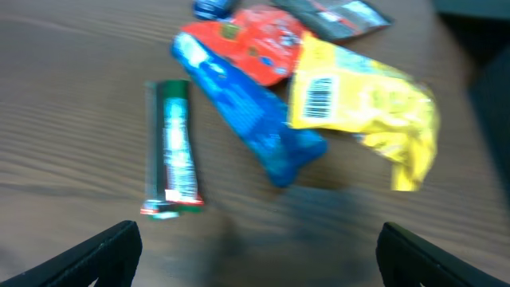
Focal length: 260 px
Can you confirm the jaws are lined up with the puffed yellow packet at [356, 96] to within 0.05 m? No
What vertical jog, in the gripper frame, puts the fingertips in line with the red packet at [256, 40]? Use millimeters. 54 up
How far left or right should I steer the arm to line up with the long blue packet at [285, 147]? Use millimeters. 22 right
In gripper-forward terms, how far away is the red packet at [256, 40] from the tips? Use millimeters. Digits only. 180
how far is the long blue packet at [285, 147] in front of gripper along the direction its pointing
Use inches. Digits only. 4.1
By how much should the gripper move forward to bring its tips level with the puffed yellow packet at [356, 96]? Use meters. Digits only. 0.119
